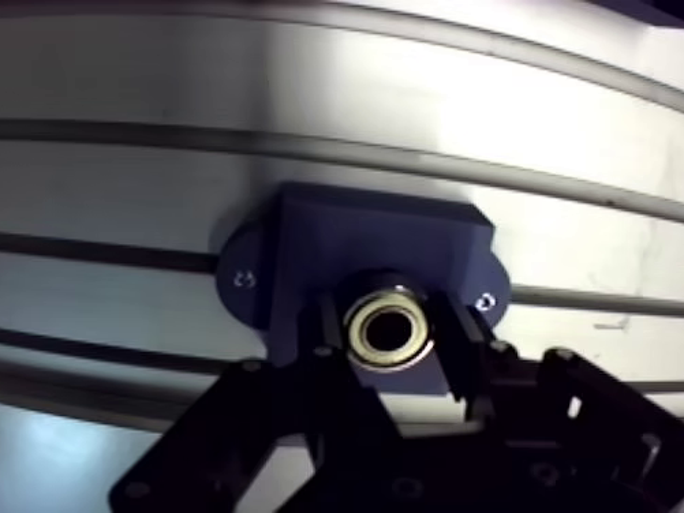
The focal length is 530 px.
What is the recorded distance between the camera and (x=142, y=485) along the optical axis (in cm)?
8.5

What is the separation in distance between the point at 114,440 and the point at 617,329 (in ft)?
0.82

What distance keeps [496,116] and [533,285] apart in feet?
0.25

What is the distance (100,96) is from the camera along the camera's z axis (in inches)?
6.76

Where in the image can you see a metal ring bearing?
(389, 328)

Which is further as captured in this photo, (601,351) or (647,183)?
(601,351)

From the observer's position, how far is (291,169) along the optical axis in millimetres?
191

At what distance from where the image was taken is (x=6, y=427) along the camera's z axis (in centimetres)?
21.4

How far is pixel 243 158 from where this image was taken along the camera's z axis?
187 millimetres

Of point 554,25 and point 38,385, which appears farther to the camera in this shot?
point 38,385

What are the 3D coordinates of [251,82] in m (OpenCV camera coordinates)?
(-0.031, -0.062, 0.176)

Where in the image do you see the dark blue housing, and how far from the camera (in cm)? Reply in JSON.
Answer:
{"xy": [362, 246], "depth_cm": 17.9}

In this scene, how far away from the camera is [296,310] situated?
7.25 inches

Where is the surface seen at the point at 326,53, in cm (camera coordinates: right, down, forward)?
(-0.4, -7.1, 17.4)

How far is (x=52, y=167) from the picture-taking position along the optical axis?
18.0 centimetres

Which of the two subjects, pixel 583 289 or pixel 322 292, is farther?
pixel 583 289

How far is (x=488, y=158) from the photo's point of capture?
194 millimetres

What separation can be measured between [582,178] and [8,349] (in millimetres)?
271

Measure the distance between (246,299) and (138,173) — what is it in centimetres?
6.4
